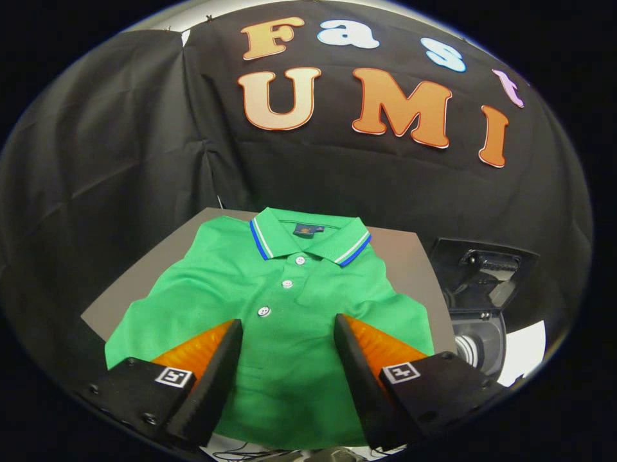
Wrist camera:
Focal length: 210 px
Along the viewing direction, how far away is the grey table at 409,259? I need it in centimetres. The grey table at 409,259 lies at roughly 28.2 centimetres from the camera.
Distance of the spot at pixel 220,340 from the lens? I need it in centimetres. Along the camera's viewing axis, the spot at pixel 220,340 is 11.1 centimetres out.
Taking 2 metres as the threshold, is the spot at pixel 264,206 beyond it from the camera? No.
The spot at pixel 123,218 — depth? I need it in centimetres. From where the picture was taken, the spot at pixel 123,218 is about 54.4 centimetres away.
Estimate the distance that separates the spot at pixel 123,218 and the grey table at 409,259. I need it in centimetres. The 3D distance between the spot at pixel 123,218 and the grey table at 409,259 comes to 86.4 centimetres.
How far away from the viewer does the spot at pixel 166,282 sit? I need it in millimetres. The spot at pixel 166,282 lies at roughly 181 millimetres from the camera.
